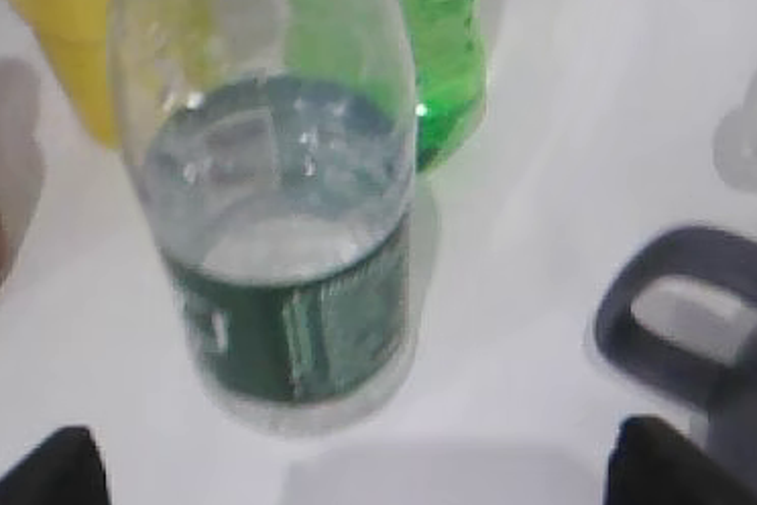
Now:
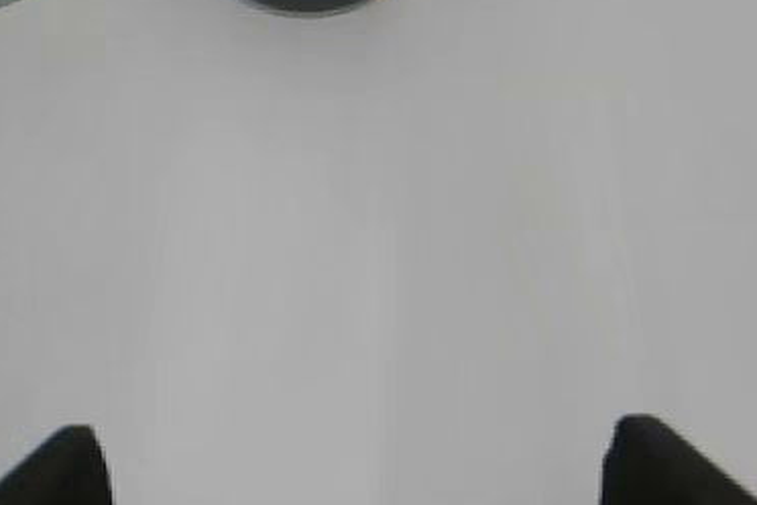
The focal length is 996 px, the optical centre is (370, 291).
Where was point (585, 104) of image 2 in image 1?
out of view
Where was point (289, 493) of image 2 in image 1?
out of view
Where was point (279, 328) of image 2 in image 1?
out of view
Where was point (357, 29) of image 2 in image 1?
out of view
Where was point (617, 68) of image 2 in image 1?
out of view
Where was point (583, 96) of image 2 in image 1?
out of view
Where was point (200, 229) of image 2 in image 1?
out of view
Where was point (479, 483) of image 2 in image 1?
out of view
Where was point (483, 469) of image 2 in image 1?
out of view
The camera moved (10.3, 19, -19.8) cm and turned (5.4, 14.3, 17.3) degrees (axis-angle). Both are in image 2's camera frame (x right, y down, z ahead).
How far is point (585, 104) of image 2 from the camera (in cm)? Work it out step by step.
Same point in image 1: out of view, so can't triangulate
Depth by eye ≈ 39.2 cm
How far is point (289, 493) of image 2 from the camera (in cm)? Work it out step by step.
Same point in image 1: out of view, so can't triangulate
Depth by eye ≈ 30.4 cm
